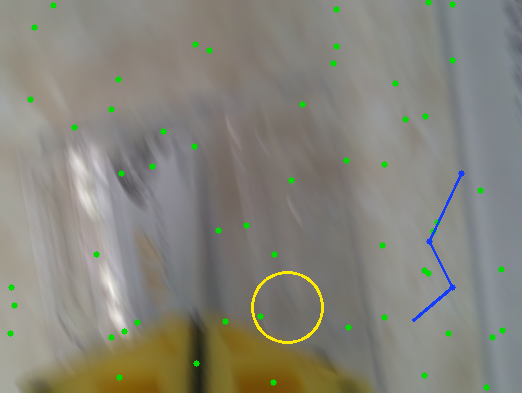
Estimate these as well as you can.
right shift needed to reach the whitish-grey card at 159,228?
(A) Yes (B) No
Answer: B
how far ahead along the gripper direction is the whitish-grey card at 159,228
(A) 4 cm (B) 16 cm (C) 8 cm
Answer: C
